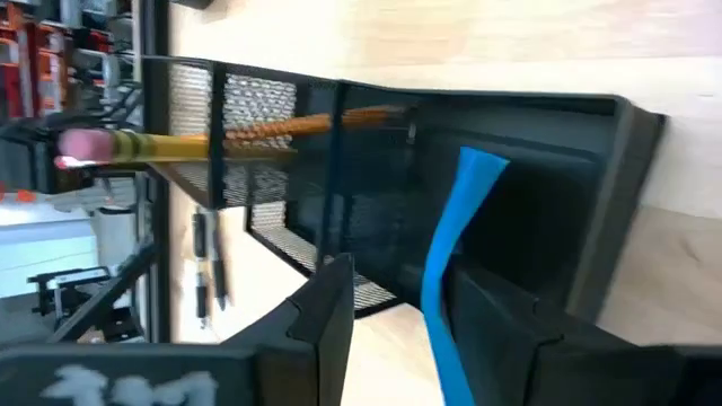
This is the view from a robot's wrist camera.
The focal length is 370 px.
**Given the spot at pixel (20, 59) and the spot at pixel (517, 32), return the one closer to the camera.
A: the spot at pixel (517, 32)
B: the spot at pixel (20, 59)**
A

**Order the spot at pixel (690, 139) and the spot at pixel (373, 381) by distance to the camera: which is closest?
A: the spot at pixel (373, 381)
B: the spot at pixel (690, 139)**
B

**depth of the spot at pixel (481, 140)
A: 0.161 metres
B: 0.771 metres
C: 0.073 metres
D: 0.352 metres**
A

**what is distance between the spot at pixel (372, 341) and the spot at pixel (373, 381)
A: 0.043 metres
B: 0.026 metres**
B

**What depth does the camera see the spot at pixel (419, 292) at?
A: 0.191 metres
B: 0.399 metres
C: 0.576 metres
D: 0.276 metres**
A

